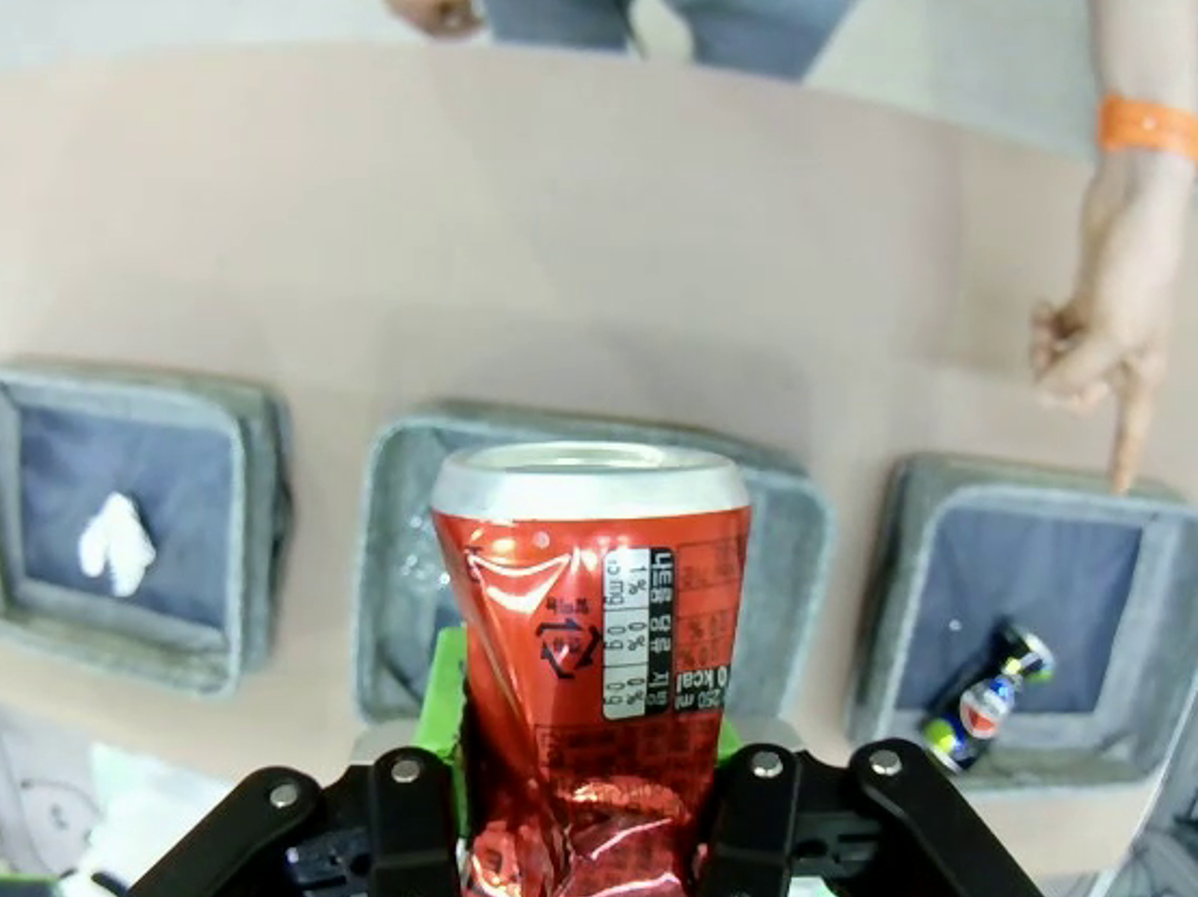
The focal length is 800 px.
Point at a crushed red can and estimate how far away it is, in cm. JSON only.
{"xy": [591, 681], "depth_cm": 10.5}
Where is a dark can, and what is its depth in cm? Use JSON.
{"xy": [976, 701], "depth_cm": 48.3}
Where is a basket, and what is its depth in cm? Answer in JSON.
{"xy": [939, 502], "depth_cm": 42.6}
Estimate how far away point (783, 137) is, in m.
0.483
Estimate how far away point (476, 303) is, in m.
0.532
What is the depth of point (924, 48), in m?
1.181
